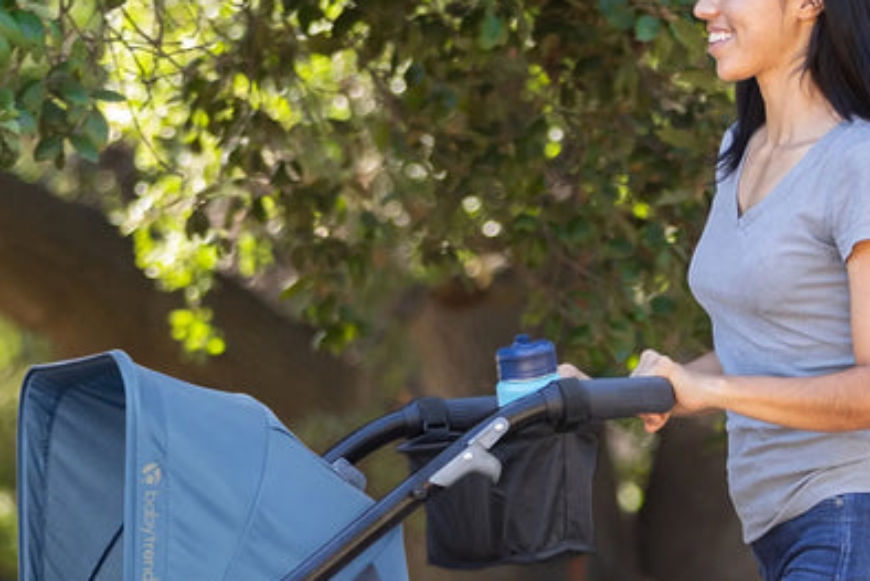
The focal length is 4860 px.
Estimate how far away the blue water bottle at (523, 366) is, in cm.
709.8
